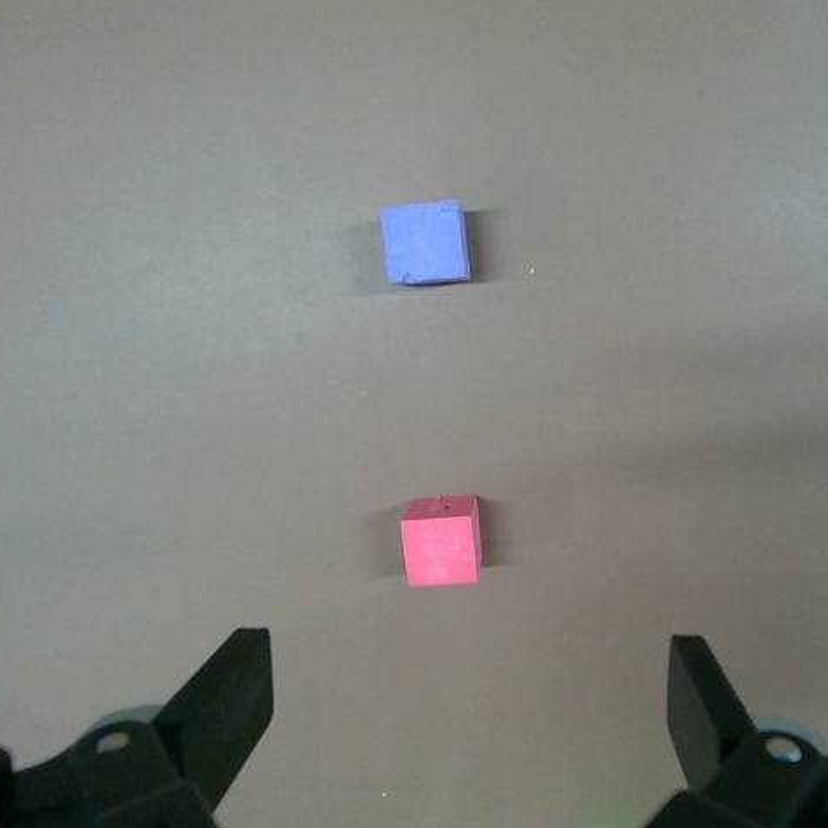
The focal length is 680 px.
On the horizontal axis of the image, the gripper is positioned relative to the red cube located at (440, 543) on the right.
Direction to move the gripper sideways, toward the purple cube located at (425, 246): left.
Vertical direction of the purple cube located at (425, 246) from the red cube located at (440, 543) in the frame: up
